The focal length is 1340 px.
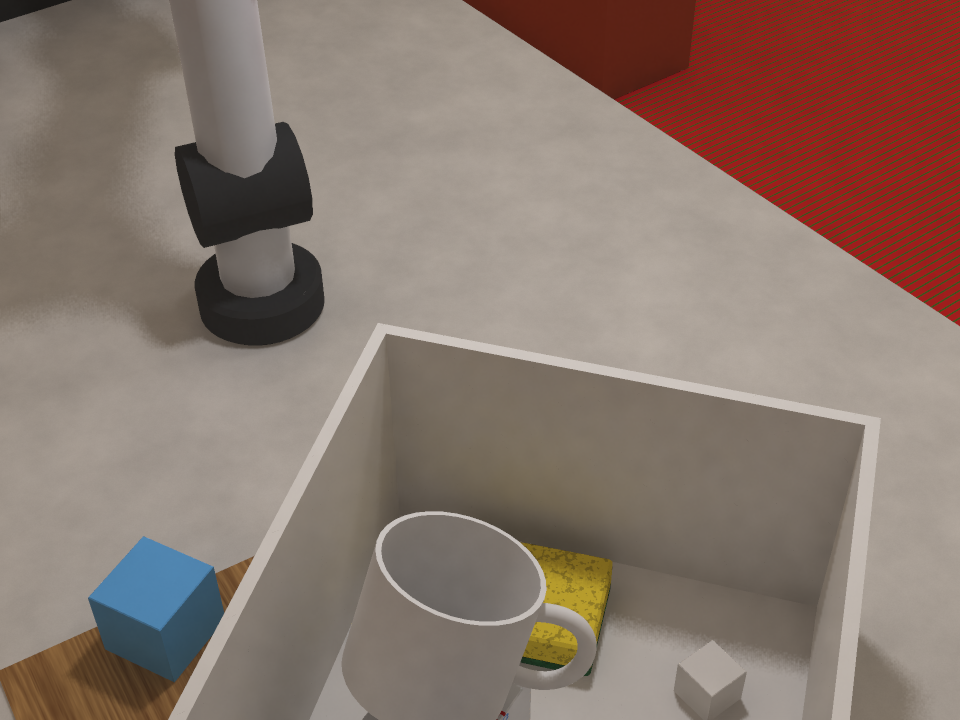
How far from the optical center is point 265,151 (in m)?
0.972

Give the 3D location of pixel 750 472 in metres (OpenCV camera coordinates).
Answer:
(0.162, 0.067, 0.799)

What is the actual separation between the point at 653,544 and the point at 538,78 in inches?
24.96

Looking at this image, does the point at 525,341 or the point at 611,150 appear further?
the point at 611,150

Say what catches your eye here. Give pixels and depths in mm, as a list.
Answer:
- block (157,608): 803 mm

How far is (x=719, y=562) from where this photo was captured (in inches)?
33.87

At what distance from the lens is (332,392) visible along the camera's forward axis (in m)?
1.019

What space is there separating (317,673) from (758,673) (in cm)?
27.0

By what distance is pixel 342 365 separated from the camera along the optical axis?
3.417 ft

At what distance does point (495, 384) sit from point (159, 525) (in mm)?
275

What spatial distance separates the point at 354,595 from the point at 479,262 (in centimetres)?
37.6

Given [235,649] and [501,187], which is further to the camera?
[501,187]

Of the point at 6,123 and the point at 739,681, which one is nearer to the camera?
the point at 739,681

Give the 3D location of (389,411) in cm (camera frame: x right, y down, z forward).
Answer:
(-5.7, 3.3, 84.9)

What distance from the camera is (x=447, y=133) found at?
128.0 centimetres

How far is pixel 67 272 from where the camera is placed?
3.705 ft

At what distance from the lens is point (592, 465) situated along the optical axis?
2.736 feet

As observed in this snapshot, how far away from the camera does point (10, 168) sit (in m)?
1.243
